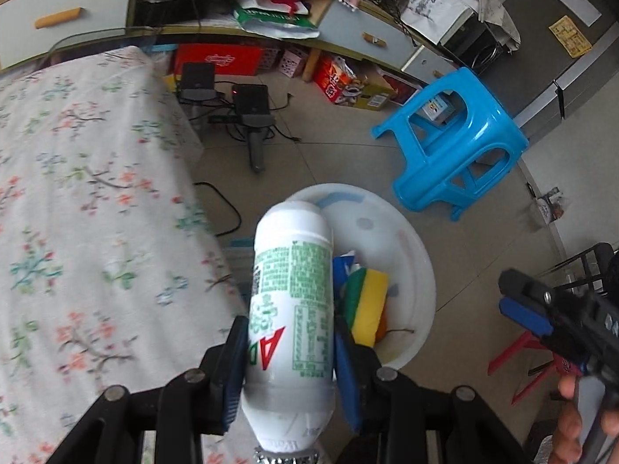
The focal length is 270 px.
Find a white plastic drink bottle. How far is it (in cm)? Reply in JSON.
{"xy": [288, 392], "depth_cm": 8.7}
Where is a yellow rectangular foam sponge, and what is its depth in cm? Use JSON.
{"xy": [373, 295], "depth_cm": 24.5}
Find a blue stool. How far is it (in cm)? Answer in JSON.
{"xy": [439, 160], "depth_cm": 67.9}
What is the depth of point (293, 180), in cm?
66.0
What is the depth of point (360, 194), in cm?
27.0
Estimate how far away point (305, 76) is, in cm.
85.7
